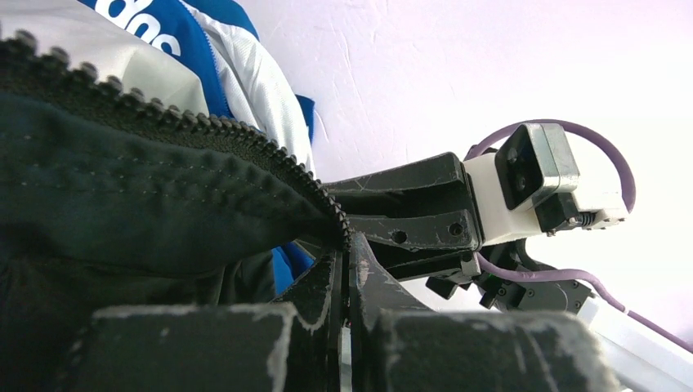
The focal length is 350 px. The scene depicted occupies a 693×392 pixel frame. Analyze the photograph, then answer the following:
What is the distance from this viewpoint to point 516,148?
0.205m

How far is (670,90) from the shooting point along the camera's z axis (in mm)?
591

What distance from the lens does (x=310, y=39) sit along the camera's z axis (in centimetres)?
53.9

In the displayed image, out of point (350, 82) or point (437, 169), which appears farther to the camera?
point (350, 82)

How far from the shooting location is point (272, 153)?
0.117 metres

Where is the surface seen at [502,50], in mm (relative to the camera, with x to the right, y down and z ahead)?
(242, -236, 562)

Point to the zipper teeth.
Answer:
[204,122]

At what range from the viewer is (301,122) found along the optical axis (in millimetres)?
479

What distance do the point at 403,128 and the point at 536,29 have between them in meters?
0.265

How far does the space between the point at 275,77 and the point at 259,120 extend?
0.057 meters

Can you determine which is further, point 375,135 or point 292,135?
point 375,135

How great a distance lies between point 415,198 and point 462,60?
16.74 inches

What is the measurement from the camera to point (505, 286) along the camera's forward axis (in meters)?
0.280

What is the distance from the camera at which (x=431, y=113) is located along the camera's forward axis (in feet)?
1.871

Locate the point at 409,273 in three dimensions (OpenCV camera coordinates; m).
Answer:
(0.037, 0.049, 0.225)

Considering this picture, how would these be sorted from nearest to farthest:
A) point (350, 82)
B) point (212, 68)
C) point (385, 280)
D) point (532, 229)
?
point (385, 280) < point (532, 229) < point (212, 68) < point (350, 82)

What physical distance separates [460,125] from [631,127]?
11.72 inches

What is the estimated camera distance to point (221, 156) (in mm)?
110
